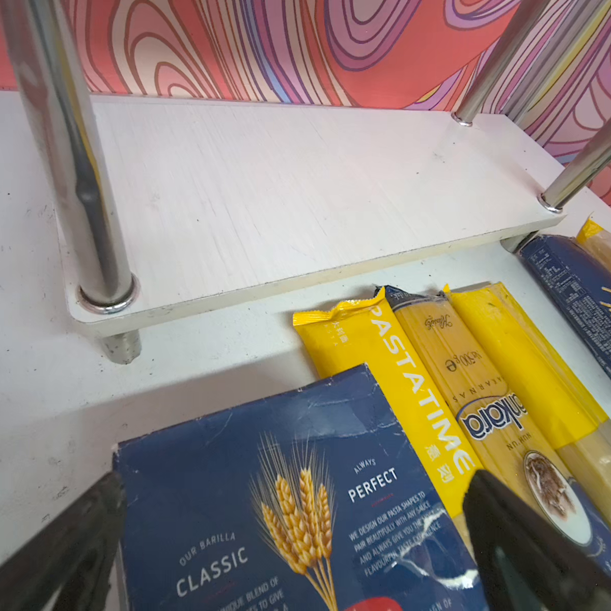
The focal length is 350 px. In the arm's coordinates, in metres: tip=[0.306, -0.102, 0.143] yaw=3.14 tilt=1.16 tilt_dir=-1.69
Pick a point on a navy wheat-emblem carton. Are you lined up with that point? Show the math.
Navy wheat-emblem carton: pixel (203, 487)
Spot straight below the gripper: (252, 532)
Offset right in the picture ≈ -0.022 m
Offset up in the picture ≈ 0.015 m
Picture right, in the arm's axes = (cos(yaw), sin(yaw)) = (cos(3.14), sin(3.14)) = (-1.000, 0.002)
Picture up, in the arm's axes = (-sin(yaw), cos(yaw)) = (-0.002, -1.000)
Move = offset right · picture right + offset up · picture up = -0.022 · (-1.000, 0.002) + 0.015 · (-0.002, -1.000) = (0.022, -0.015) m
Goal = tip + move = (0.306, -0.102) + (0.022, -0.015) = (0.328, -0.117) m
Length of the move = √(0.022² + (-0.015)²) = 0.027 m
Lined up (within 0.02 m)? 0.027 ≥ 0.02, so no
